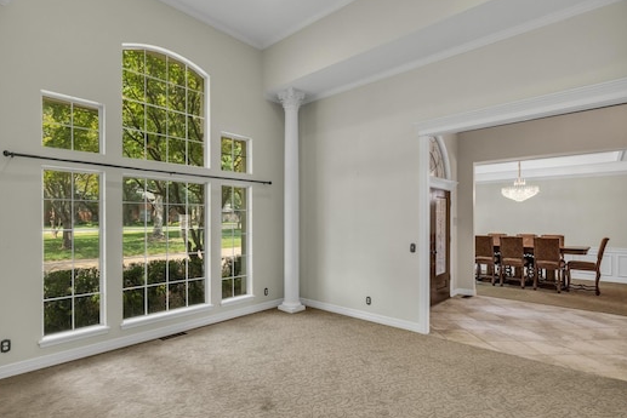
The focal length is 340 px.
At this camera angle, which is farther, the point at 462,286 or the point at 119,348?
the point at 462,286

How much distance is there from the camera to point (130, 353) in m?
3.38

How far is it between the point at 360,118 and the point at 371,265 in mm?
2130

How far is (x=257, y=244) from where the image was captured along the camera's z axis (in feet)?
16.8

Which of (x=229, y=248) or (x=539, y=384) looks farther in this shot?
(x=229, y=248)

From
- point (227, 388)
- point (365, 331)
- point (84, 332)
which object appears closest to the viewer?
point (227, 388)

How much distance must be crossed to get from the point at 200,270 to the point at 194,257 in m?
0.21

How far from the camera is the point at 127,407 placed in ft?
7.77

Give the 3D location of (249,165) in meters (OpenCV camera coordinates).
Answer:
(-0.99, -0.65, 5.10)

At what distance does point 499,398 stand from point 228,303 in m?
3.35

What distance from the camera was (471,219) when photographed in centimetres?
690

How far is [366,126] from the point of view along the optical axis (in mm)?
4912

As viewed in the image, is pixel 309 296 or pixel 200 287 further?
pixel 309 296

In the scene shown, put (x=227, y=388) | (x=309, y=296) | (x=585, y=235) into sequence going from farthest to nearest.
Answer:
(x=585, y=235)
(x=309, y=296)
(x=227, y=388)

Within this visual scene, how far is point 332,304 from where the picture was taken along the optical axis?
5201mm

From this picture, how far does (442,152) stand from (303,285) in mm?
3531

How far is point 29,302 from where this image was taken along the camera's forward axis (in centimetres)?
291

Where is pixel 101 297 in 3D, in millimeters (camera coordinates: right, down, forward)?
(-2301, 961, 3450)

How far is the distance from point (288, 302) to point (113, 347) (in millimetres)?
2474

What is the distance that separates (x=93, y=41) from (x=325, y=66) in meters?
2.65

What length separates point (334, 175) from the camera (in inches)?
207

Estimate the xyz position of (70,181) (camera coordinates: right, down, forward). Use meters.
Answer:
(-2.50, -0.28, 3.33)

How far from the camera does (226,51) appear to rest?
4833 mm
